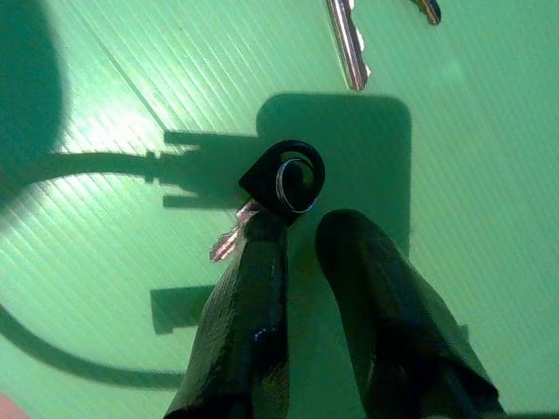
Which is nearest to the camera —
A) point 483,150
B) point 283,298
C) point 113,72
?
point 283,298

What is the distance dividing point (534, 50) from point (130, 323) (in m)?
0.16

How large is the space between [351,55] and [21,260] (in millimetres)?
114

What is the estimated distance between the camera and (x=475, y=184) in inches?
4.90

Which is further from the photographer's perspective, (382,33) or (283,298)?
(382,33)

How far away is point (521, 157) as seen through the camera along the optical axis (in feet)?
0.41

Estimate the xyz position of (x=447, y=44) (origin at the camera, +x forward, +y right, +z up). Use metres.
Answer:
(0.114, 0.055, 0.053)

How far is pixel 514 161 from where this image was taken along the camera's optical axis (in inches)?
4.95

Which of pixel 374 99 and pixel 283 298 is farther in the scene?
pixel 374 99

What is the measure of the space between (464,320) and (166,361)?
0.11 metres

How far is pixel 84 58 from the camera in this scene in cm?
9.7

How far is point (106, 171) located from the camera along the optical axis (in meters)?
0.10

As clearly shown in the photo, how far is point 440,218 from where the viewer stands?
124 mm

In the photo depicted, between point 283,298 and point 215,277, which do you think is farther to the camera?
point 215,277

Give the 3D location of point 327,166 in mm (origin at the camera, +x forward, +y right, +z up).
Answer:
(110, 15, 13)

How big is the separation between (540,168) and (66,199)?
0.525 feet

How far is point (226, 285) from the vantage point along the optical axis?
69 mm

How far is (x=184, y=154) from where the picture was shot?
0.10 metres

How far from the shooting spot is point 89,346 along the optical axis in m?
0.11

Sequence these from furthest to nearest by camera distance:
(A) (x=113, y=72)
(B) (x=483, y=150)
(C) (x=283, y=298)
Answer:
(B) (x=483, y=150)
(A) (x=113, y=72)
(C) (x=283, y=298)

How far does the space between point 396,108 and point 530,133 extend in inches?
2.09

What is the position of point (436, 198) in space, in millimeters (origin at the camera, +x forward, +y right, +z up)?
(122, 55, 3)

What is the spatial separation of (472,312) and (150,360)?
116 mm
